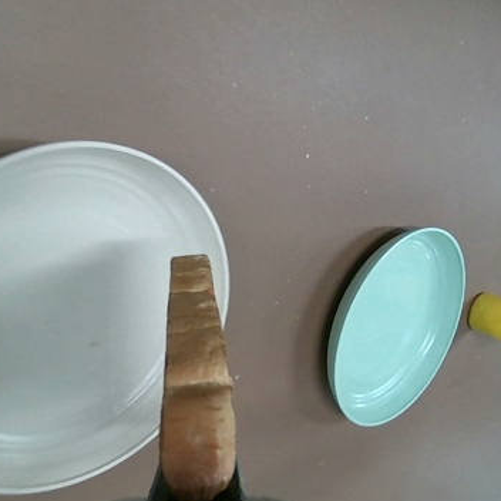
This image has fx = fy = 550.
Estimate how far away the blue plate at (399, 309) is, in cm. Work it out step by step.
Real size ≈ 19.9 cm
Opposite edges: (348, 418), (442, 230)
Apparent size = √((442 − 348)² + (418 − 230)²) = 210 px
Distance = focal length × real size / apparent size = 550 × 19.9 / 210 = 52.1 cm
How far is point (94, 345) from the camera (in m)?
0.327
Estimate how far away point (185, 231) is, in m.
0.342
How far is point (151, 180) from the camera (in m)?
0.312
